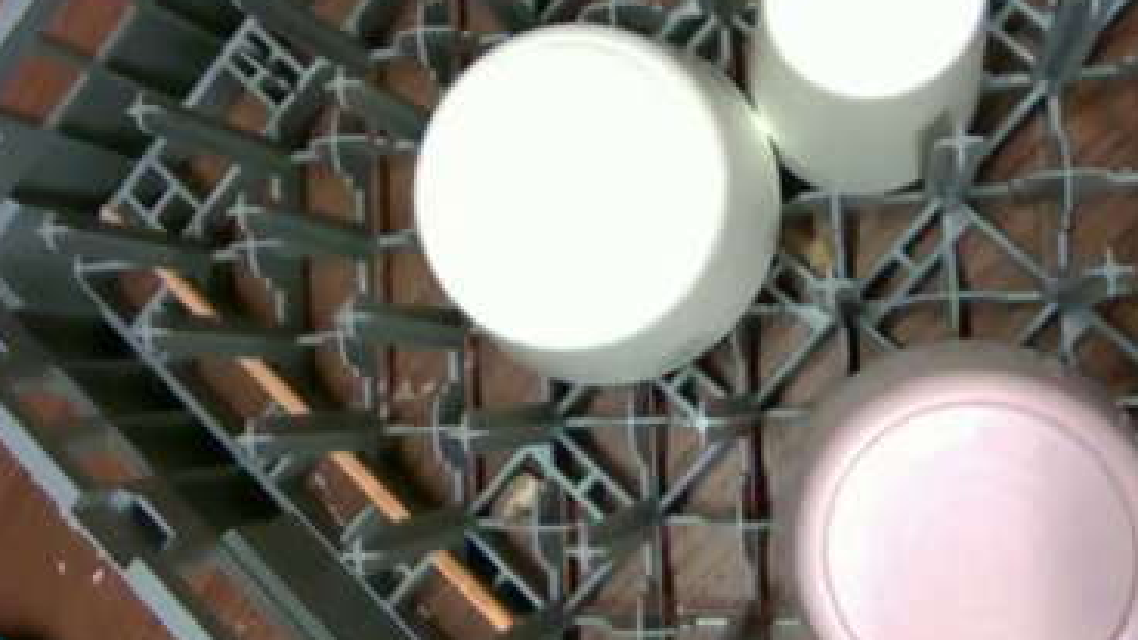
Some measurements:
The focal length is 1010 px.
- the cup @ [595, 171] width (real): 0.11 meters
